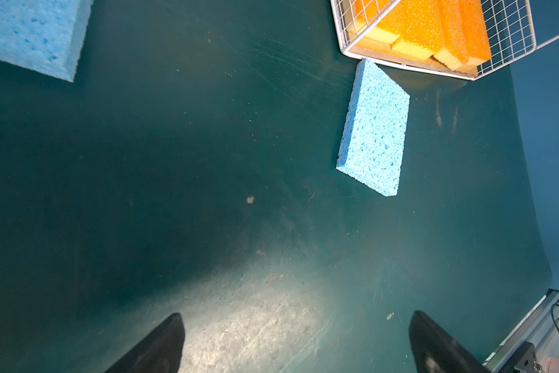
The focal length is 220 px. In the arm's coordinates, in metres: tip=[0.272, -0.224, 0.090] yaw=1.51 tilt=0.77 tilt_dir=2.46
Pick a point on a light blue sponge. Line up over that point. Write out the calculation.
Light blue sponge: pixel (371, 151)
Spot straight below the gripper: (239, 281)
Gap right in the picture ≈ 0.125 m
Gap up in the picture ≈ 0.103 m
Picture right, in the arm's axes = (cos(yaw), sin(yaw)) = (cos(1.51), sin(1.51)) = (0.061, 0.998)
Picture up, in the arm's axes = (-sin(yaw), cos(yaw)) = (-0.998, 0.061)
Move = gap right * picture right + gap up * picture up = 0.125 * (0.061, 0.998) + 0.103 * (-0.998, 0.061) = (-0.095, 0.131) m
Goal = tip + move = (0.272, -0.224) + (-0.095, 0.131) = (0.177, -0.093) m
Length of the move = sqrt((-0.095)^2 + 0.131^2) = 0.162 m
Lined up before moving (within 0.02 m)? 0.162 >= 0.02, so no
